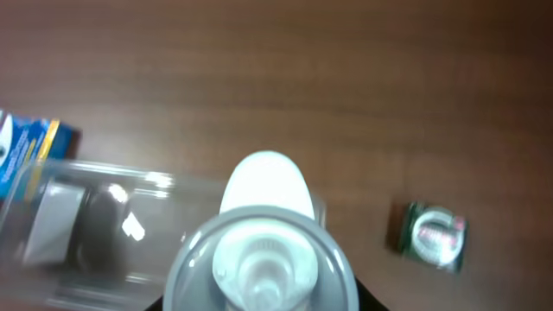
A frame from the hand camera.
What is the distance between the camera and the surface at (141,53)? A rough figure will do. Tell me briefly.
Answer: The surface at (141,53) has a depth from the camera of 44 cm.
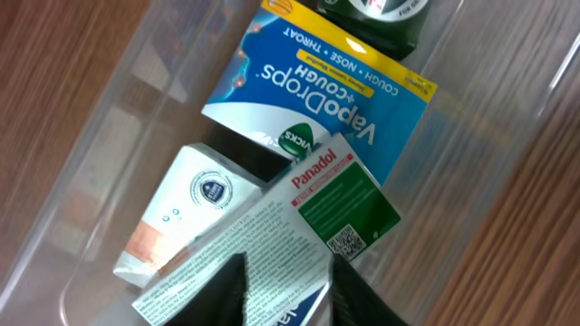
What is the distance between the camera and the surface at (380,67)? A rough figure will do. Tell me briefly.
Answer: The surface at (380,67) has a depth from the camera of 16 cm.
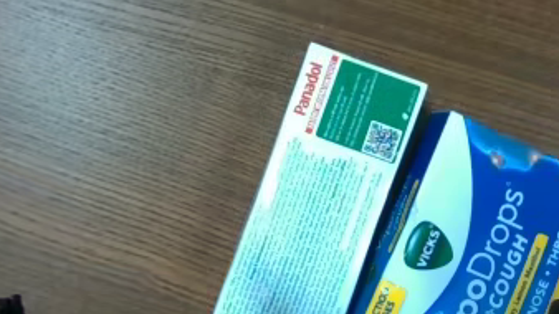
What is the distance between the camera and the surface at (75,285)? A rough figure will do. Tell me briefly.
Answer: The surface at (75,285) has a depth from the camera of 24 cm.
